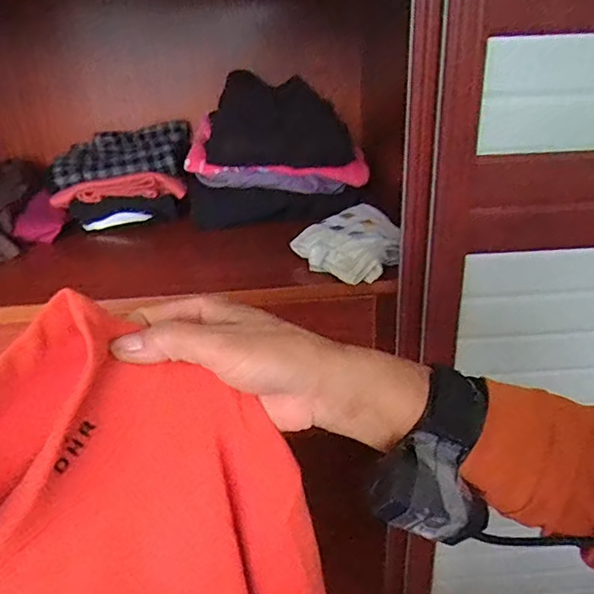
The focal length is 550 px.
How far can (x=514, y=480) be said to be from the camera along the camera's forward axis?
0.32 meters

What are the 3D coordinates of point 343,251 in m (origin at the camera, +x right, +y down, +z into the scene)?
(0.069, -0.066, 0.808)

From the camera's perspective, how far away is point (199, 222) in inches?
41.83

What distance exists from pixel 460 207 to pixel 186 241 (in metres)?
0.53

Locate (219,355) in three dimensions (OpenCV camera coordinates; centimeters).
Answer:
(-4.0, 3.0, 28.3)

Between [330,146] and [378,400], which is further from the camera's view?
[330,146]

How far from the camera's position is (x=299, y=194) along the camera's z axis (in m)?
1.02

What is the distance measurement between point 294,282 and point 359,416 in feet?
1.74

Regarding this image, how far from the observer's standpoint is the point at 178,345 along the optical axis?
280 mm

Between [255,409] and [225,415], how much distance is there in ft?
0.06

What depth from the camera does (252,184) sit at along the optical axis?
1.04 m

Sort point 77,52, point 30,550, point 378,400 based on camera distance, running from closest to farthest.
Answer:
point 30,550 → point 378,400 → point 77,52

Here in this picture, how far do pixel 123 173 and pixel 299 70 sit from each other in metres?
0.42

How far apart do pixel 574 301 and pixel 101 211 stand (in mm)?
820

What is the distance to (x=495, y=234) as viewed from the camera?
0.77 meters

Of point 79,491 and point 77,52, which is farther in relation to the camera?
point 77,52

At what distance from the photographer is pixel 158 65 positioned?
45.46 inches

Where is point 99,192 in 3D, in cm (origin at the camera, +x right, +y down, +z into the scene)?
(-36.8, -19.5, 102.9)

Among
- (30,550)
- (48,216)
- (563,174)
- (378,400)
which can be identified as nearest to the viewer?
(30,550)

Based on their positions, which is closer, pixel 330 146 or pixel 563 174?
pixel 563 174

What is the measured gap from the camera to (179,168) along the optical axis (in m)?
1.05

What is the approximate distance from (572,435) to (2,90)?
1.23 metres

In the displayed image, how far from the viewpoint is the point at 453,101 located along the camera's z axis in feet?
2.09
